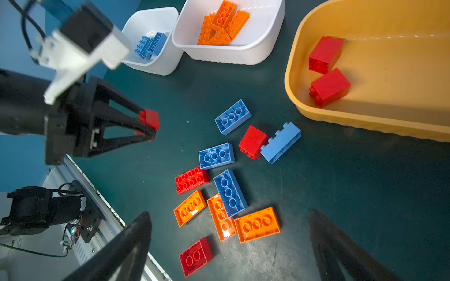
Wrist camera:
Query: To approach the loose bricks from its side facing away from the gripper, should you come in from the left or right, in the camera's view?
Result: Right
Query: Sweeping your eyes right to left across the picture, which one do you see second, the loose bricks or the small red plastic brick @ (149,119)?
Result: The small red plastic brick
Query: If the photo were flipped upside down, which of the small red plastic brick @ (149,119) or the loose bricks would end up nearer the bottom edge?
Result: The small red plastic brick
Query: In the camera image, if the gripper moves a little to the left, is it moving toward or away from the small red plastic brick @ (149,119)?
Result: Toward
